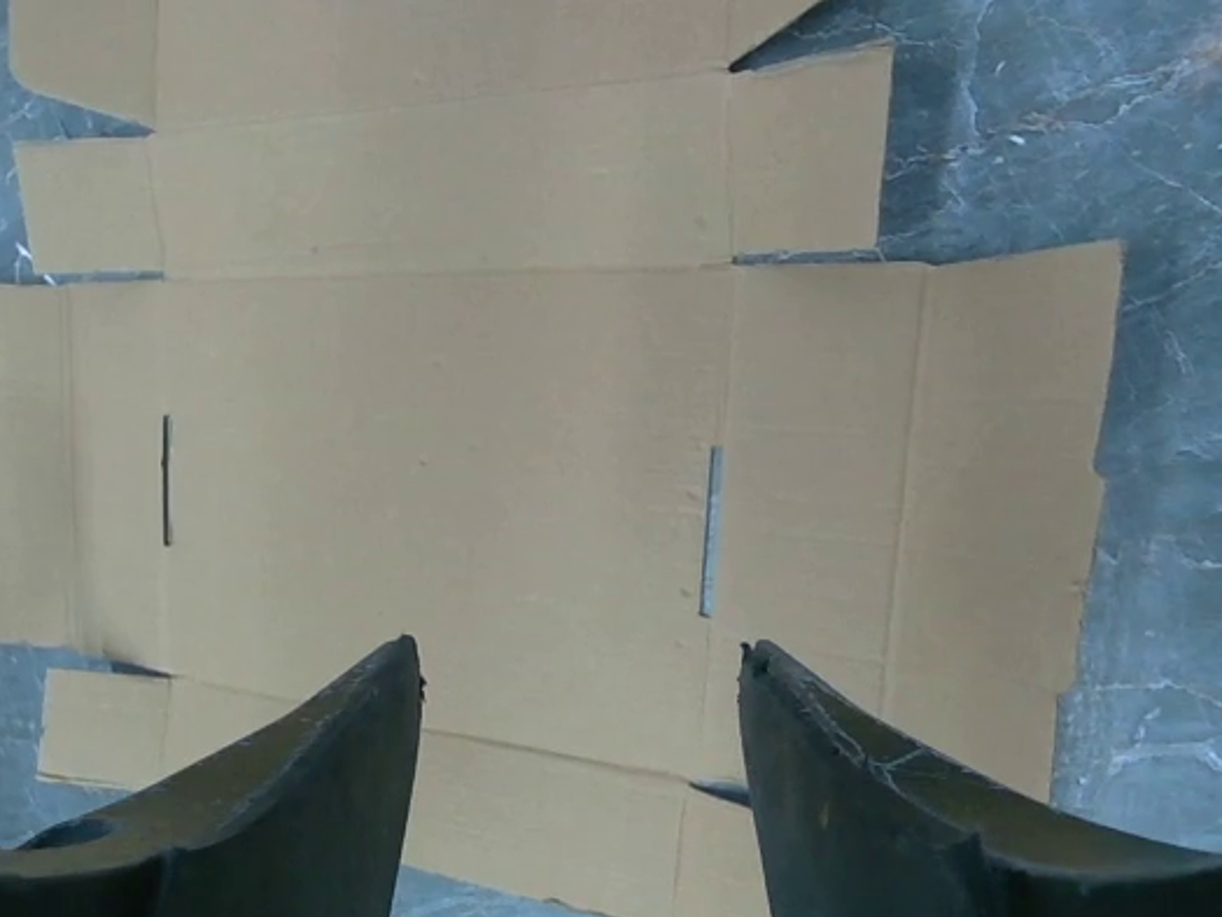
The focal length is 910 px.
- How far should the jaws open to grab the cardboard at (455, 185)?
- 60 mm
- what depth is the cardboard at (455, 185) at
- 336 mm
